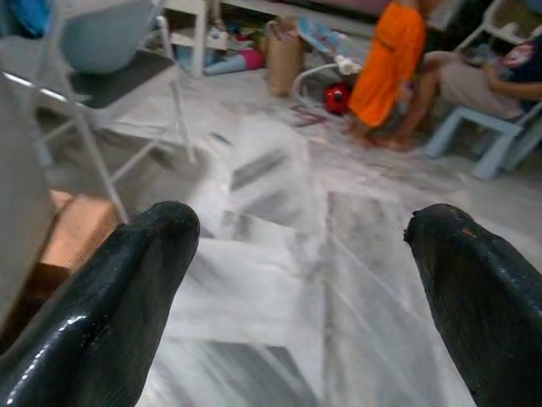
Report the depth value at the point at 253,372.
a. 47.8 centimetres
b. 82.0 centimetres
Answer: b.
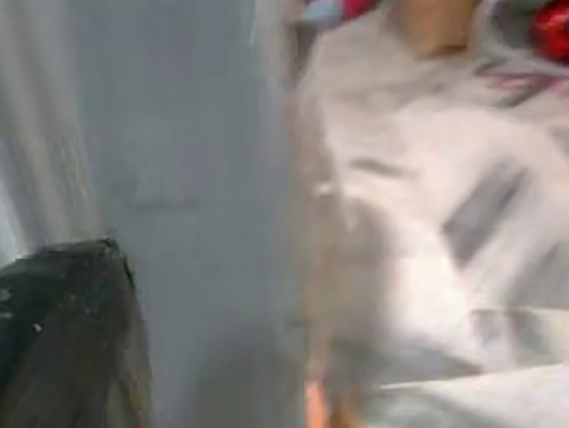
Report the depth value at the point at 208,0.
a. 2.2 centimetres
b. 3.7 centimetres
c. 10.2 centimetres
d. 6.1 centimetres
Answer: c.
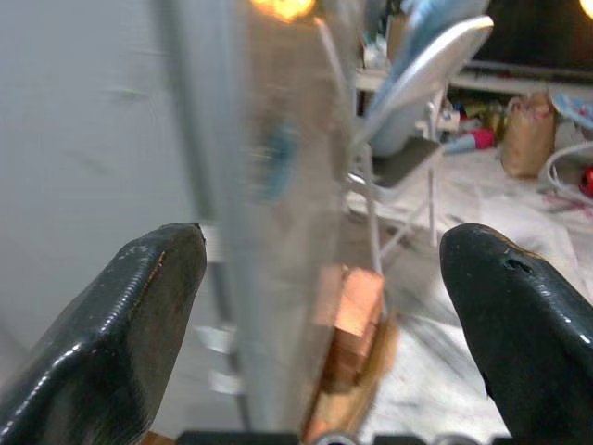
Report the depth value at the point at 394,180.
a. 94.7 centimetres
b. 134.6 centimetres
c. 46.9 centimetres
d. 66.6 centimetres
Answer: a.
